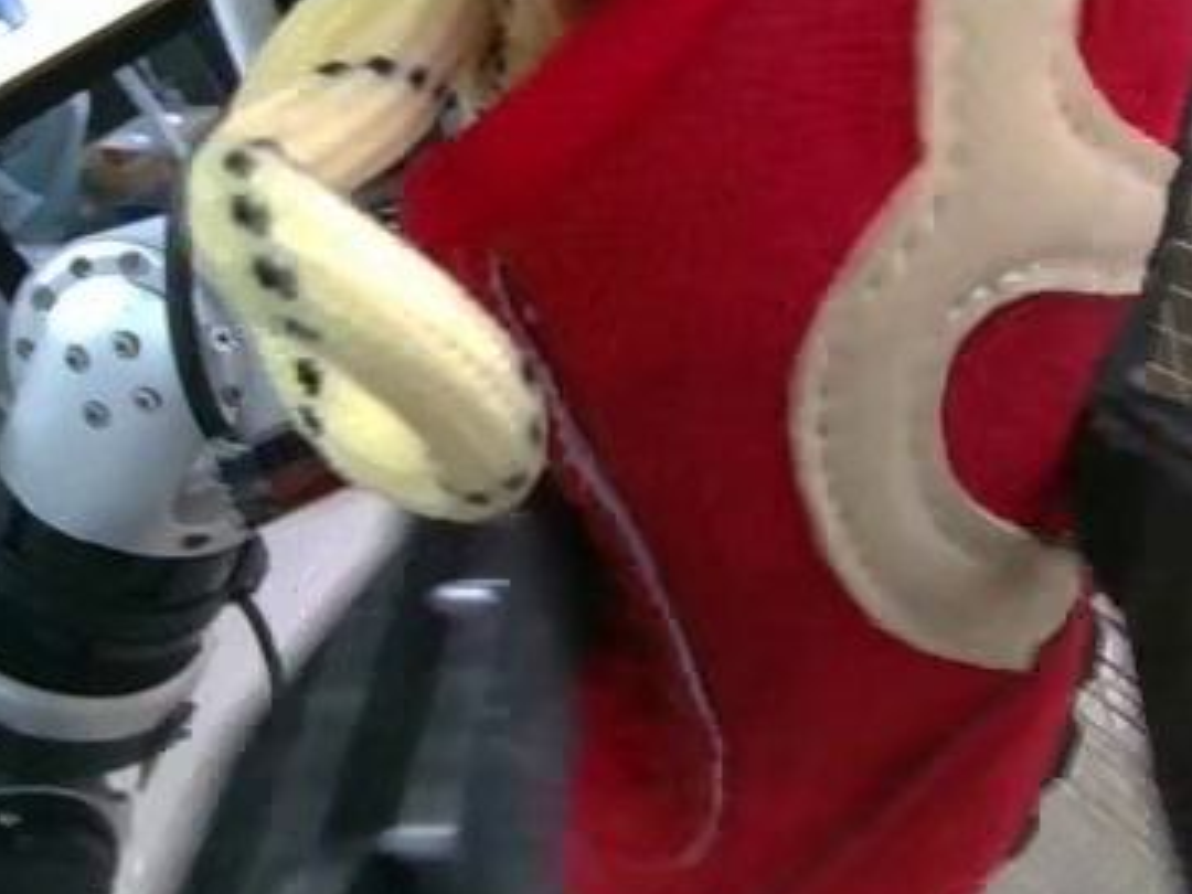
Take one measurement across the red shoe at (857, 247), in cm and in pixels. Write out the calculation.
Actual span ~ 4.7 cm
Edges: (432, 152), (1140, 311)
Span in the image = sqrt((1140 - 432)**2 + (311 - 152)**2) = 726 px
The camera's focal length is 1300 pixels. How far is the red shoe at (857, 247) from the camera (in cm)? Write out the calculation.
Depth = focal length * actual span / span in the image = 1300 * 4.7 / 726 = 8.4 cm
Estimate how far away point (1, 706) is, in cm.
27.9
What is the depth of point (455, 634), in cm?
6.6
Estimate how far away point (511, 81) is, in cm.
7.6
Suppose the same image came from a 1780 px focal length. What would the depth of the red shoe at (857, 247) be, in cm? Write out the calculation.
Depth = focal length * actual span / span in the image = 1780 * 4.7 / 726 = 11.5 cm
